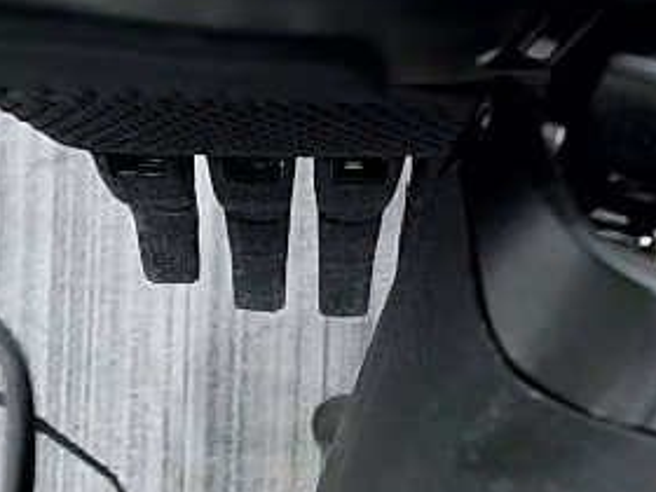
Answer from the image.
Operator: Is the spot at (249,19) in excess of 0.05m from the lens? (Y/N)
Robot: Y
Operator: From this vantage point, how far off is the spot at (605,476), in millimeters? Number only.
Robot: 76
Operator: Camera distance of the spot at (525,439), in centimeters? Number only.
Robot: 7.8
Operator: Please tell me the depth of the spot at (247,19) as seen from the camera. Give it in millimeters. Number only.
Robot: 62
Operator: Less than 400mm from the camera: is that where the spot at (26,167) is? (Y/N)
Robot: N
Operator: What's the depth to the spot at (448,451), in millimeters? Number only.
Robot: 84
